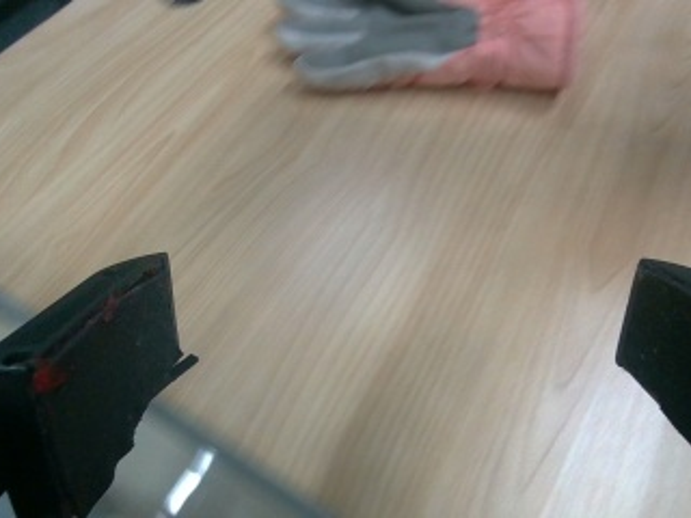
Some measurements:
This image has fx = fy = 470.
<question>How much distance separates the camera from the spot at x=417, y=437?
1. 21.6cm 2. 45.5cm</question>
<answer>1</answer>
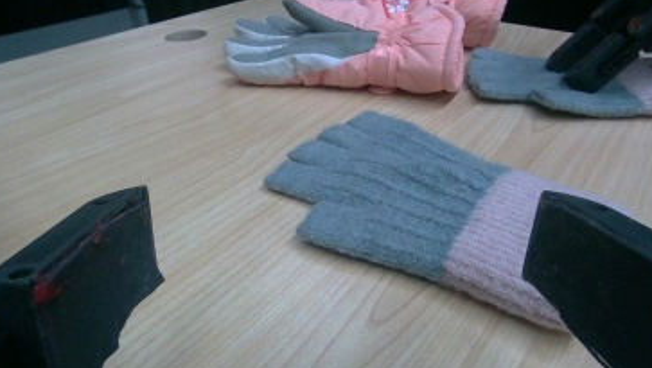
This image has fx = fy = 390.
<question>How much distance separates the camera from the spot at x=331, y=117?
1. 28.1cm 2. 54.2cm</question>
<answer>1</answer>
